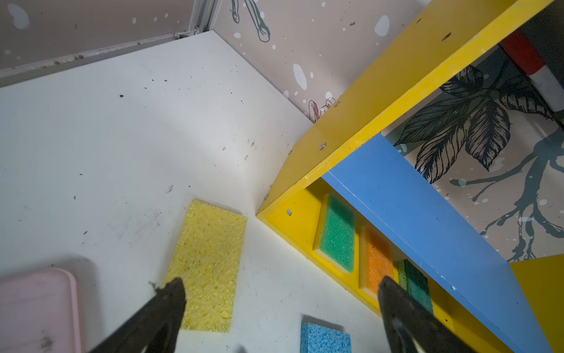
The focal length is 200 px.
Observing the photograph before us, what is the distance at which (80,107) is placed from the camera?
23.8 cm

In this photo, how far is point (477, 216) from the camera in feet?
1.996

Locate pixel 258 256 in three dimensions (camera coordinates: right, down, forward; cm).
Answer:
(-3.1, 10.8, 27.3)

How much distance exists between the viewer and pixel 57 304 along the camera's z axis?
0.140m

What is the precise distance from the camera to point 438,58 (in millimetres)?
135

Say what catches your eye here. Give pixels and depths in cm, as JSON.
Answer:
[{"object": "yellow sponge", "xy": [207, 262], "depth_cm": 22.0}, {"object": "desk", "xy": [122, 137], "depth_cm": 24.8}]

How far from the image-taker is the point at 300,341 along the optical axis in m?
0.249

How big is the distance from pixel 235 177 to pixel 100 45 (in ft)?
1.042

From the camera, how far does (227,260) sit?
234mm

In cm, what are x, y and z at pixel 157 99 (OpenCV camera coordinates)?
(-18.8, -10.3, 30.3)

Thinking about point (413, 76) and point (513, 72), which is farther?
point (513, 72)

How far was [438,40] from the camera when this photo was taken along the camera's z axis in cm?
15.5

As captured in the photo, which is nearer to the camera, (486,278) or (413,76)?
(413,76)

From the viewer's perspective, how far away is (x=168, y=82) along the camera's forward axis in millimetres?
332

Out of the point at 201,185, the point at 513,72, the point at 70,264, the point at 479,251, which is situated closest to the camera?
the point at 70,264

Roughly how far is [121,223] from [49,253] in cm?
5.1

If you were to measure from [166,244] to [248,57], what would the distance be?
0.485 m

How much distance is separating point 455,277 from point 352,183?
0.184m
